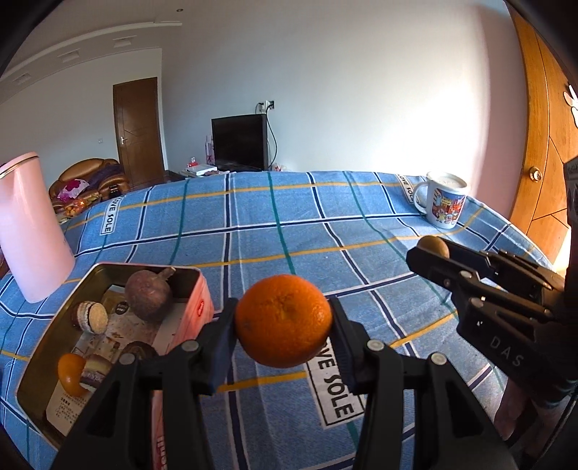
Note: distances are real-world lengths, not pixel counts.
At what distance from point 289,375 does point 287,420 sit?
3.8 centimetres

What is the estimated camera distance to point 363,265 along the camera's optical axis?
26.7 cm

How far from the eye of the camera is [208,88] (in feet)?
6.29

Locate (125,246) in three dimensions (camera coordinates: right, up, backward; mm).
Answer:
(-256, 2, -292)

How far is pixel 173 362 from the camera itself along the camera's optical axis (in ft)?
0.21

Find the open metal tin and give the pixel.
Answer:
(63, 315)

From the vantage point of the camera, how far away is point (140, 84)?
8.377ft

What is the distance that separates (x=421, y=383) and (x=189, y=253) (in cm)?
29.4

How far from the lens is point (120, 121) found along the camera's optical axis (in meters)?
2.66

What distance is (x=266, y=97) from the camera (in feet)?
4.79

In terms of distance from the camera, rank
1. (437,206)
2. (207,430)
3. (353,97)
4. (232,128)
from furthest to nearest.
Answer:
(232,128), (353,97), (437,206), (207,430)

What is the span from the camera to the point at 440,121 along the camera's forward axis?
29.61 inches

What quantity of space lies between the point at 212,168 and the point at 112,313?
2.05 meters

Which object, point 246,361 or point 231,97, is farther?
point 231,97

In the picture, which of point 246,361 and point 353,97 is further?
point 353,97

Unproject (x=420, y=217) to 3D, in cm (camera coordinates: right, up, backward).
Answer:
(28.9, 6.4, -39.8)

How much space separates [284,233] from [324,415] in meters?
0.25

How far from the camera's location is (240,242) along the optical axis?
31.0 cm

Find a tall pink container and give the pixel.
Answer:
(33, 231)

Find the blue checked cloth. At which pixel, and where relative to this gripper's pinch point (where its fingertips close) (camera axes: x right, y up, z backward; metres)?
(311,231), offset (0.043, 0.058, -0.204)
